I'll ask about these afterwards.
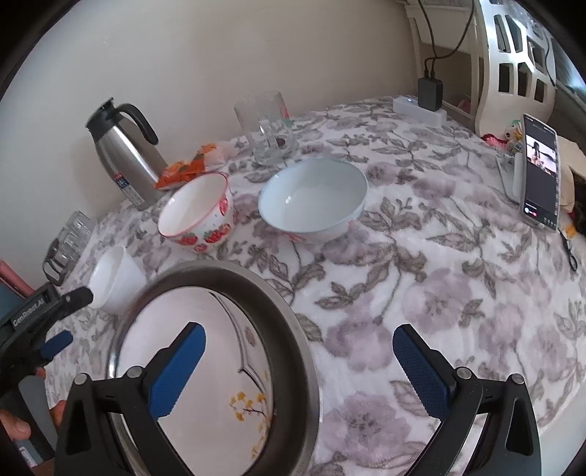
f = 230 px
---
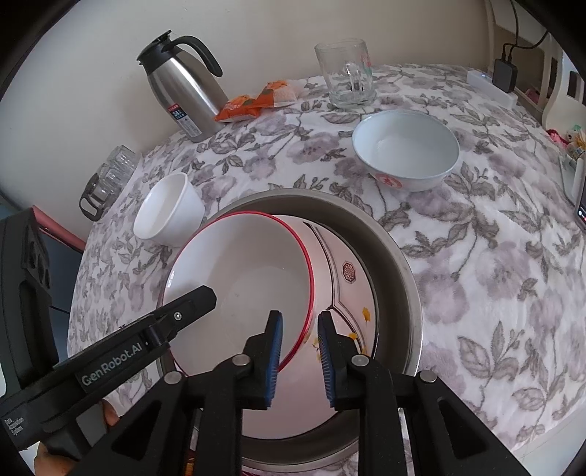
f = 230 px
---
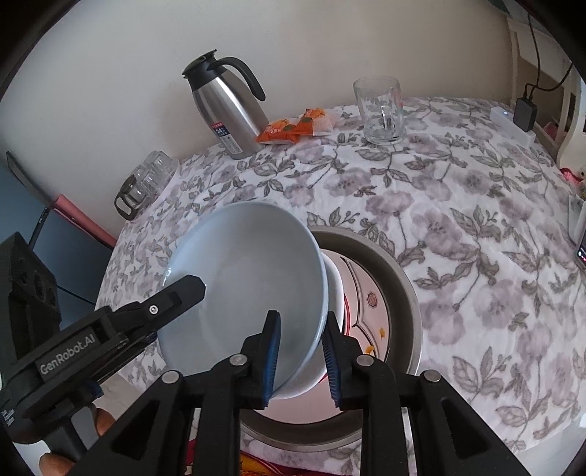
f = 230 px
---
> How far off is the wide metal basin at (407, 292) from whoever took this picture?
around 17.9 cm
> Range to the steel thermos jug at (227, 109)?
around 38.5 cm
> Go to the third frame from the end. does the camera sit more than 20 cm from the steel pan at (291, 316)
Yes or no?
no
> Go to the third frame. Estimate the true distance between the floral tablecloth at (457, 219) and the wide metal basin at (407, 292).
around 15.8 cm
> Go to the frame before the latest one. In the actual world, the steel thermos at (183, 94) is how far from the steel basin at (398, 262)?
around 47.2 cm
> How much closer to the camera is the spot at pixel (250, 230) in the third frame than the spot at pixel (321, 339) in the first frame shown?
5.0 cm
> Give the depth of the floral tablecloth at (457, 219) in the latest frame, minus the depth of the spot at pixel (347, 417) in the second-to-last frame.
13.0 cm
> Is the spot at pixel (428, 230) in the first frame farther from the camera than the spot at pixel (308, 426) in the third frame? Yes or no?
yes
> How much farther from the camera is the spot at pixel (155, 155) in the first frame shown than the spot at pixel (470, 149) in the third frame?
12.0 cm
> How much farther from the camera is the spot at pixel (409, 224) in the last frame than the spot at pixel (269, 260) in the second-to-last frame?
10.5 cm
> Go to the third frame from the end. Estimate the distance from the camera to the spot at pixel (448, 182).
around 24.3 cm
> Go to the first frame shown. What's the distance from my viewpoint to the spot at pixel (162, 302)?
around 18.8 cm
